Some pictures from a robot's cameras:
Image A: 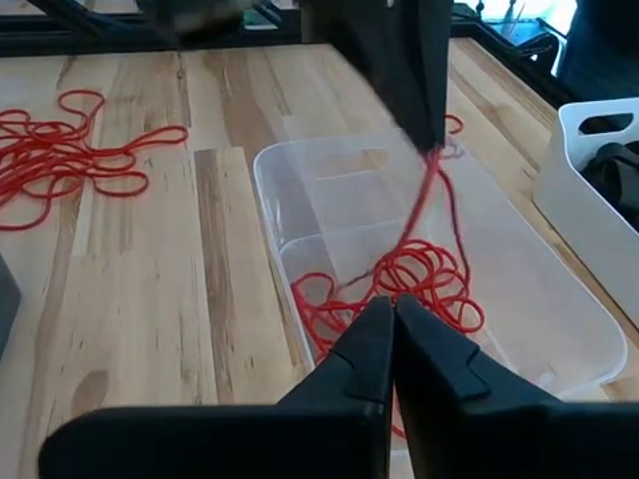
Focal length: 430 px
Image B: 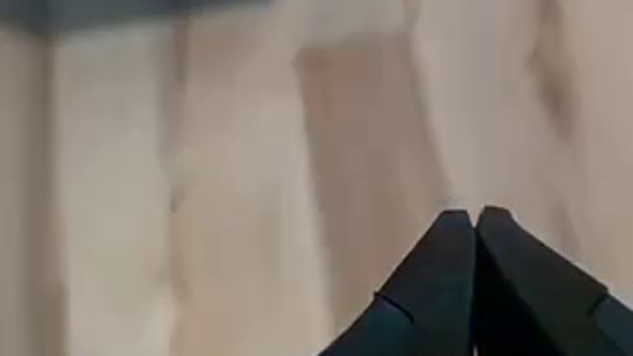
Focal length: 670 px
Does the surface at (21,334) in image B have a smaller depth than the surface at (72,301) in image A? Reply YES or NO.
YES
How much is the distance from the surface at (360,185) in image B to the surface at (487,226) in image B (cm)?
About 11.8 centimeters
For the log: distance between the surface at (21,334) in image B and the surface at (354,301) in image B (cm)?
About 11.0 centimeters
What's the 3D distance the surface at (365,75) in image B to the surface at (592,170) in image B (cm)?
About 7.7 centimeters
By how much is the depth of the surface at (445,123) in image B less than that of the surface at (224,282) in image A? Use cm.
9.4 centimeters
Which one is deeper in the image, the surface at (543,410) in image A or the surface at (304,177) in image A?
The surface at (304,177) in image A
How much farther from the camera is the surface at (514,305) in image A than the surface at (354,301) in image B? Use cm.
8.3 centimeters
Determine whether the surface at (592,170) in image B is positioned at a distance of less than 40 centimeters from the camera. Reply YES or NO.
YES
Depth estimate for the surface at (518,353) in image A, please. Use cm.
About 26.4 centimeters
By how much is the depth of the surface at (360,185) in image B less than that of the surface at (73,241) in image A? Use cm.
11.1 centimeters
